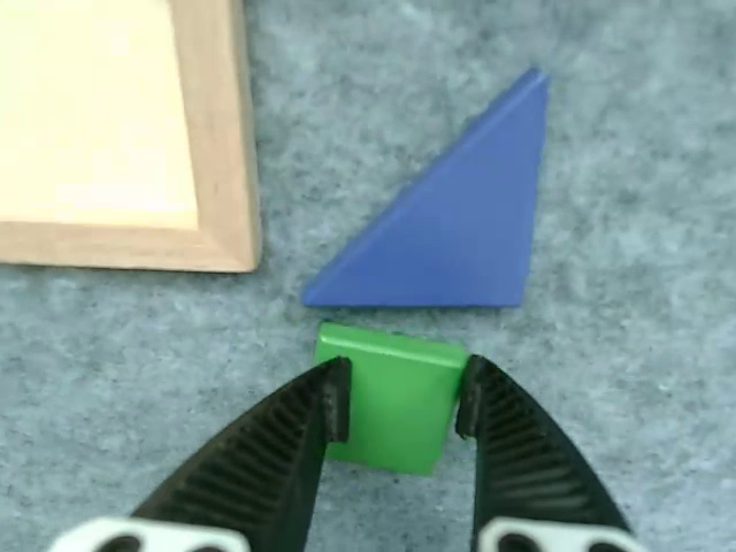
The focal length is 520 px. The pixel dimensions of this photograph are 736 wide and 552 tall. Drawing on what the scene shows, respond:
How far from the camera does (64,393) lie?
126 millimetres

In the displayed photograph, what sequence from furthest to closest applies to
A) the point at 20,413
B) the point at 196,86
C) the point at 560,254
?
1. the point at 20,413
2. the point at 560,254
3. the point at 196,86

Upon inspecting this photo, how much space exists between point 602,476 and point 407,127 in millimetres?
107

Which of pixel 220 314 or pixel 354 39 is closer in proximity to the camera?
pixel 354 39

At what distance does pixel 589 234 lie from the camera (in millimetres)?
107

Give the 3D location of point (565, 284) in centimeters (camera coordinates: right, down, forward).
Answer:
(4.0, 0.2, 11.2)

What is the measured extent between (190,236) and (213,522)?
2.03 inches

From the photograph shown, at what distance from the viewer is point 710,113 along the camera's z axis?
9.5cm

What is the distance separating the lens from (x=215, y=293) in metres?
0.114

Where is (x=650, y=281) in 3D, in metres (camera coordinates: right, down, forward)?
(0.058, 0.001, 0.112)

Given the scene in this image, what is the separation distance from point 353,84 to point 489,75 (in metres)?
0.024

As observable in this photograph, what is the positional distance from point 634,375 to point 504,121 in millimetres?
74

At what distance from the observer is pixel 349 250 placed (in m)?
0.102

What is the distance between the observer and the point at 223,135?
9.1 centimetres

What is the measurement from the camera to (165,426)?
132mm

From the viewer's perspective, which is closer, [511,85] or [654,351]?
[511,85]

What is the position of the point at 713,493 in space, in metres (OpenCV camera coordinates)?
(0.093, 0.061, 0.145)

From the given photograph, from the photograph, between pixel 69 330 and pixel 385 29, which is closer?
pixel 385 29

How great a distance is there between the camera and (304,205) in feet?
0.341

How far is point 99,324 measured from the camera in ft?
0.384

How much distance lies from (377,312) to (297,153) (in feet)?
0.126

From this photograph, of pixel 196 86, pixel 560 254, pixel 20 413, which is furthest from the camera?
pixel 20 413

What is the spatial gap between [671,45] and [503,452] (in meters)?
0.076
